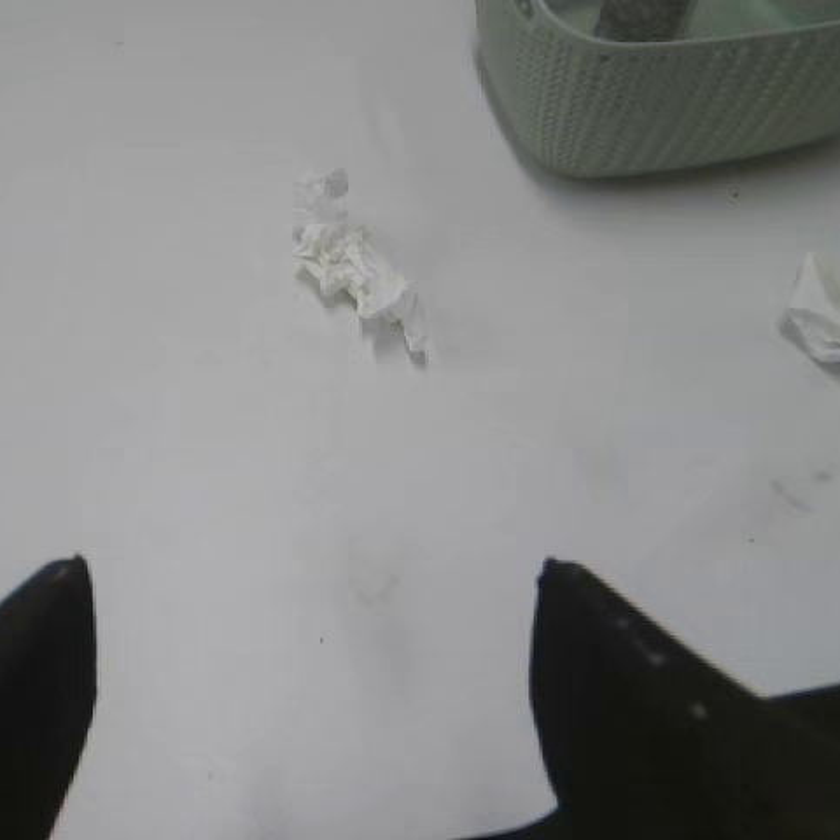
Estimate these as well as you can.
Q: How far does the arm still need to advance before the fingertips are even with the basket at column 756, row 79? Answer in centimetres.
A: 29 cm
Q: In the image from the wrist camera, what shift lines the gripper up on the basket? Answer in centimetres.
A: Right 19 cm, up 7 cm
